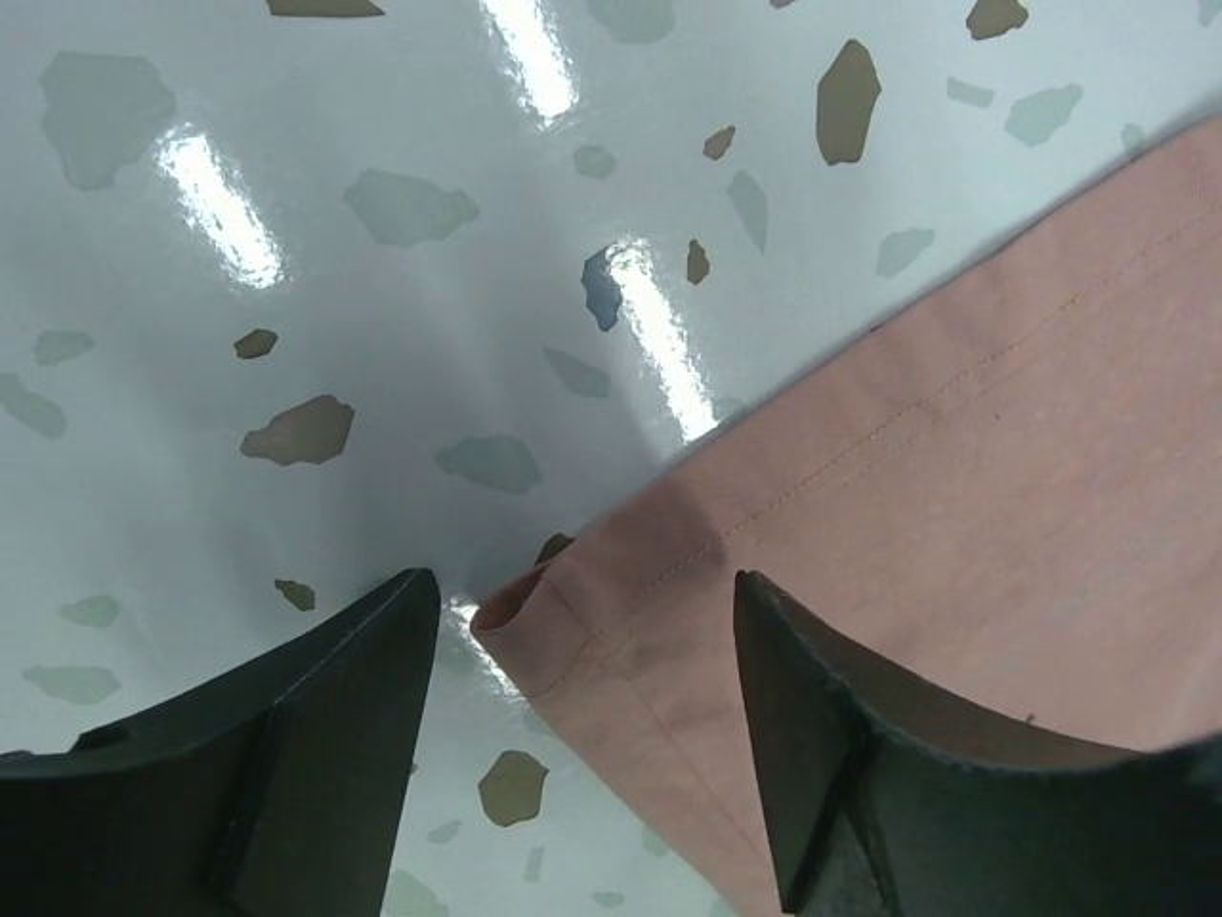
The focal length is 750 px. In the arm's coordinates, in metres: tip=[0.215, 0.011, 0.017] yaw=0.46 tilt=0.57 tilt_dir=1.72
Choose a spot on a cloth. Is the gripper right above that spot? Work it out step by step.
Cloth: at (986, 488)
Going straight down, the gripper lands at: (576, 571)
Error right in the picture ≈ 0.095 m
Error up in the picture ≈ 0.012 m
Picture right, in the arm's axes = (cos(yaw), sin(yaw)) = (cos(0.46), sin(0.46)) = (0.896, 0.444)
Picture up, in the arm's axes = (-sin(yaw), cos(yaw)) = (-0.444, 0.896)
Move = error right × picture right + error up × picture up = 0.095 × (0.896, 0.444) + 0.012 × (-0.444, 0.896) = (0.080, 0.053) m
Target = tip + move = (0.215, 0.011) + (0.080, 0.053) = (0.295, 0.064) m
Length of the move = √(0.080² + 0.053²) = 0.096 m
Lined up (within 0.02 m)? 0.096 ≥ 0.02, so no
